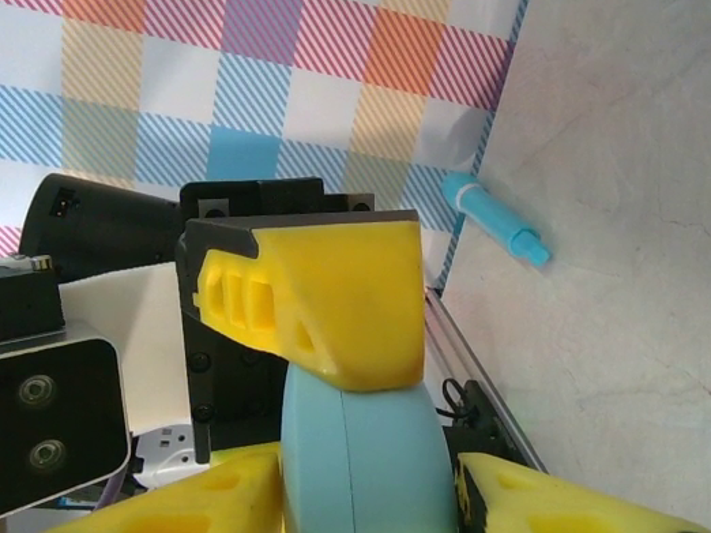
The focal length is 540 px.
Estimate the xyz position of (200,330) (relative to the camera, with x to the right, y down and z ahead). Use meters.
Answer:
(-0.045, 0.019, 0.157)

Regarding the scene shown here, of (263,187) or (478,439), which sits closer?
(263,187)

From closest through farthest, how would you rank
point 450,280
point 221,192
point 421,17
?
point 221,192 → point 421,17 → point 450,280

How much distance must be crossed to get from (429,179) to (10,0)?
532 mm

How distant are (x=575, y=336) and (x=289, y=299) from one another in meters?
0.397

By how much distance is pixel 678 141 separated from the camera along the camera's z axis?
0.361 meters

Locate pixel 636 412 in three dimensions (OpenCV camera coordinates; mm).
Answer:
(192, 100, 360)

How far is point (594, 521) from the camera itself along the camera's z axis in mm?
67

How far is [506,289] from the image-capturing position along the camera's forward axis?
56.7cm

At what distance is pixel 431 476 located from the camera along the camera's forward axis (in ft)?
0.267

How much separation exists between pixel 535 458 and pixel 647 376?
0.152m

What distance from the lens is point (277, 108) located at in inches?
26.56

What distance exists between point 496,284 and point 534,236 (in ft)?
0.336

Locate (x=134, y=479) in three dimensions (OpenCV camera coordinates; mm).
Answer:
(-186, 178, 443)

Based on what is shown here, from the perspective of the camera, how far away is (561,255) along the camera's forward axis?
0.476 m

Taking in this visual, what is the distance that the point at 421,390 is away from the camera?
93 millimetres

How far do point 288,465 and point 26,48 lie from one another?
27.57 inches

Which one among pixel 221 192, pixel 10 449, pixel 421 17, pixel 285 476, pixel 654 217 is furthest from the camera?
pixel 421 17

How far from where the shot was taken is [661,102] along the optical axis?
382mm

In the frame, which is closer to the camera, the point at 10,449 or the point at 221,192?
the point at 10,449

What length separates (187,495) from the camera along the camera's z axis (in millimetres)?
73

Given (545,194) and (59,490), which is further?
(545,194)

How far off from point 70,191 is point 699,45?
1.274ft
